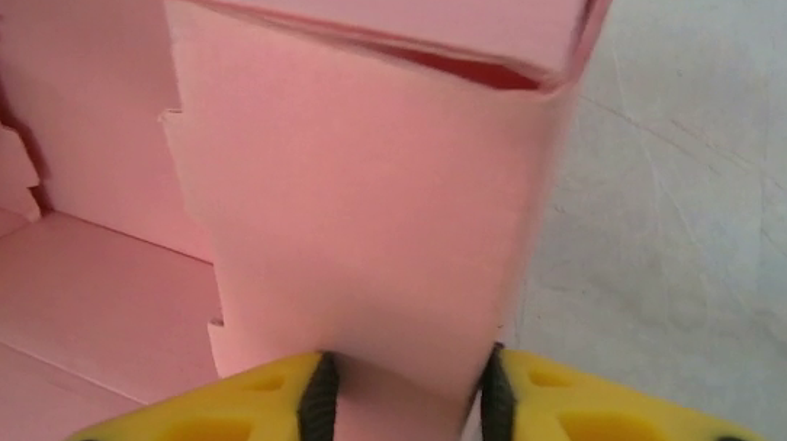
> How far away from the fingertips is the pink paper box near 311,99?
5.2 centimeters.
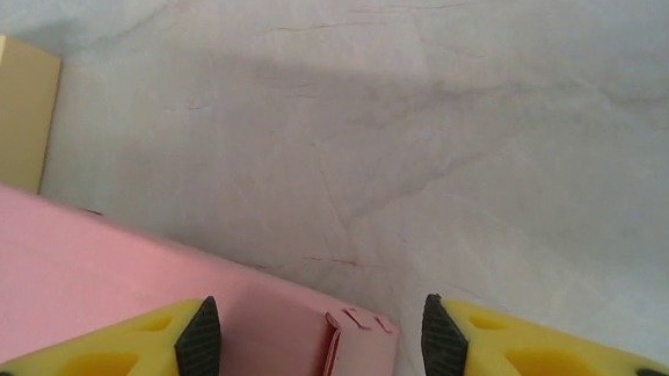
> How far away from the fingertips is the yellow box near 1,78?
28.5 centimeters.
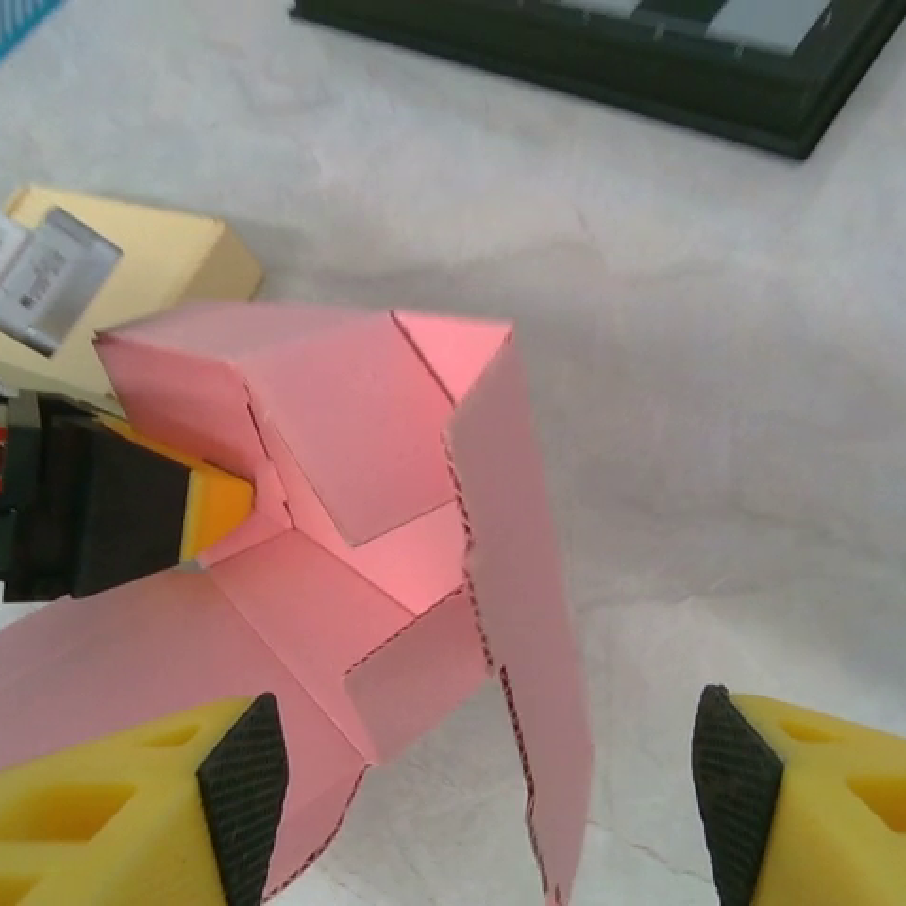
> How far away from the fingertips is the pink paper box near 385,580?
17.2 centimeters.
